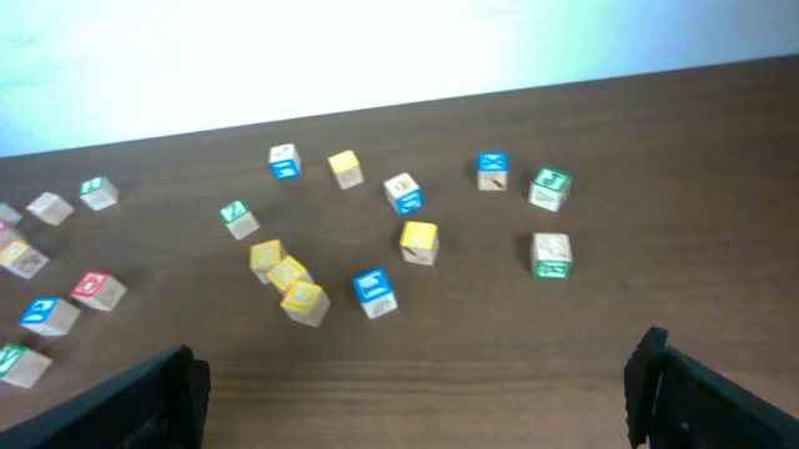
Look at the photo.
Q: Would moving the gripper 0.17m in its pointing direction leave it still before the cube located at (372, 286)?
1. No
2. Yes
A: 2
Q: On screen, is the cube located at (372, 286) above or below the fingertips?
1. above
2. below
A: 1
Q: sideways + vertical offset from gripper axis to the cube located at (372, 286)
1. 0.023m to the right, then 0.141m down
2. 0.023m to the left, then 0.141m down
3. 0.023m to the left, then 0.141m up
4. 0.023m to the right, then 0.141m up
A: 2
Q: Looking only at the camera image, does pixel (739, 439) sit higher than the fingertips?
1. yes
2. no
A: 2
